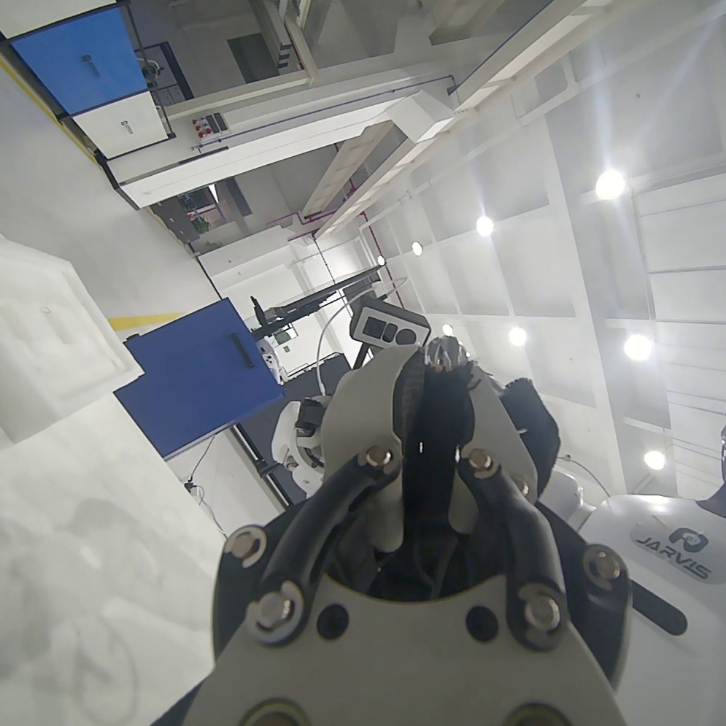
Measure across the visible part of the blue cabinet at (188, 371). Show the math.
Physical size ≈ 40.6 cm
Edge pixels: (164, 326), (219, 430)
Apparent size = √((219 - 164)² + (430 - 326)²) = 118 px
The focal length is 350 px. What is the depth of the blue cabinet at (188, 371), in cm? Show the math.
Depth = focal length × physical size / apparent size = 350 × 40.6 / 118 = 120.4 cm
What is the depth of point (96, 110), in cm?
302.7
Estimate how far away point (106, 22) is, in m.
2.33
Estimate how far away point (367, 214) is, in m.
7.11
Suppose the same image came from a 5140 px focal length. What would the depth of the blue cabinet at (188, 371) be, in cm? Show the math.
Depth = focal length × physical size / apparent size = 5140 × 40.6 / 118 = 1768.5 cm
